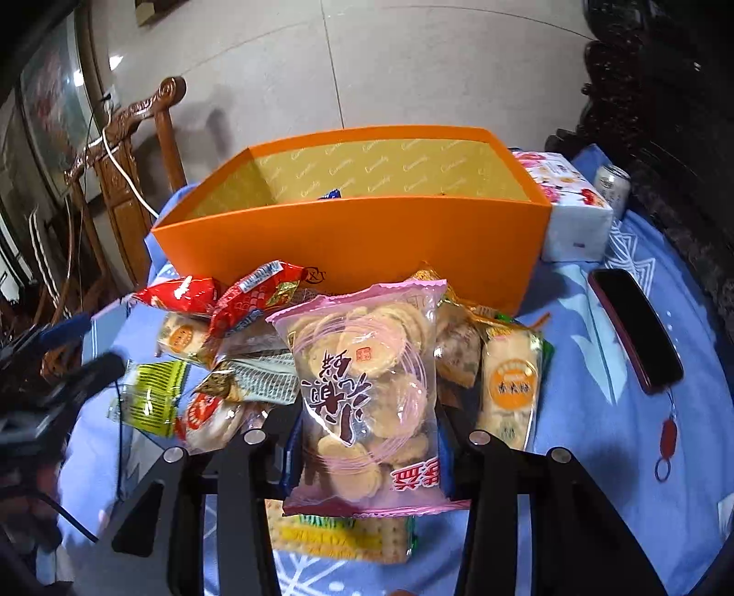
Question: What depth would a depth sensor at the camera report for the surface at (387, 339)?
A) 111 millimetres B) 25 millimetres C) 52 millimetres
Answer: A) 111 millimetres

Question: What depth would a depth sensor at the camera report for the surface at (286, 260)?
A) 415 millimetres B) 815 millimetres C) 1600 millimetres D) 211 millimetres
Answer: D) 211 millimetres

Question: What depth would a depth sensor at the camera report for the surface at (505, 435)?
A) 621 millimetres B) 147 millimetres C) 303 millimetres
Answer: B) 147 millimetres

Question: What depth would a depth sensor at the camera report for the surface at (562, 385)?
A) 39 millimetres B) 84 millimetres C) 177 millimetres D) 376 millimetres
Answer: C) 177 millimetres

